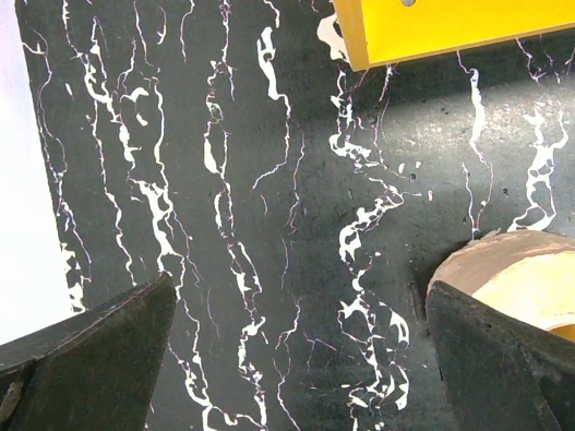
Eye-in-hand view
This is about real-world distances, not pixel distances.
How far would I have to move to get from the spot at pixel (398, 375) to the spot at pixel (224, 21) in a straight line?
29.8 cm
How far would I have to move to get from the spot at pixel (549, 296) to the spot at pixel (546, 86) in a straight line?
15.9 cm
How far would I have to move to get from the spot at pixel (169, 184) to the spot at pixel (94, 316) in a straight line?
25.1 cm
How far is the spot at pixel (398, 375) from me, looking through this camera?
31.9 cm
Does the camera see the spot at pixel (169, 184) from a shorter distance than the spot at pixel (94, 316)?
nope
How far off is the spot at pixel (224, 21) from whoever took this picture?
32.5 cm
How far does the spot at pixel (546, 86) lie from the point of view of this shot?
28.1 cm
